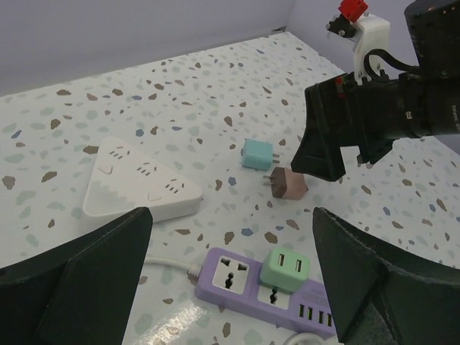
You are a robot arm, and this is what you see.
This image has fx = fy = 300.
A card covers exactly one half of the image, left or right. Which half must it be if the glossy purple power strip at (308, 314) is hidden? right
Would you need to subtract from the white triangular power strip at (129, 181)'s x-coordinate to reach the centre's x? no
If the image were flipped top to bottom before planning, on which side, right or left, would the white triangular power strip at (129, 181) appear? left
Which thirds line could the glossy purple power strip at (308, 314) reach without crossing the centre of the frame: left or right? right
